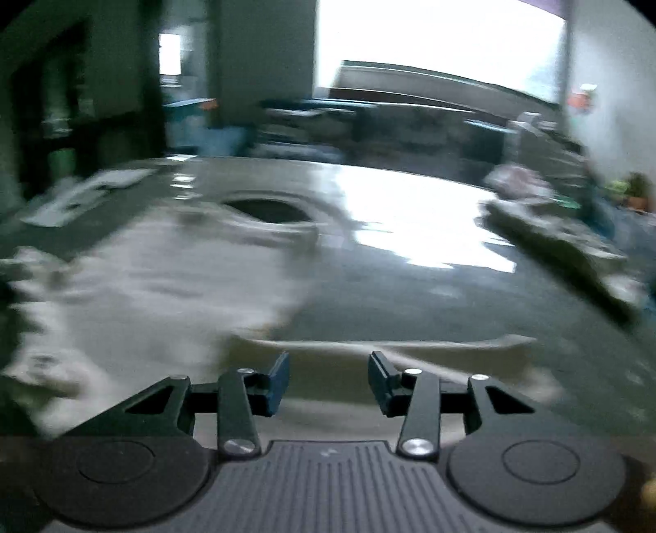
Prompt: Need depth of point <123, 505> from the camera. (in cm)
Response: 3.1 cm.

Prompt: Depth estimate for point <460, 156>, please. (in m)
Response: Maybe 1.561 m.

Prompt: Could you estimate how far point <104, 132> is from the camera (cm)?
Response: The camera is 214.8 cm from point <104, 132>.

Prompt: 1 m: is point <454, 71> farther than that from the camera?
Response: Yes.

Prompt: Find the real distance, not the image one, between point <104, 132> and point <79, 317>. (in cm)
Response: Just about 317.7 cm.

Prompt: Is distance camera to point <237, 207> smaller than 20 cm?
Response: No.

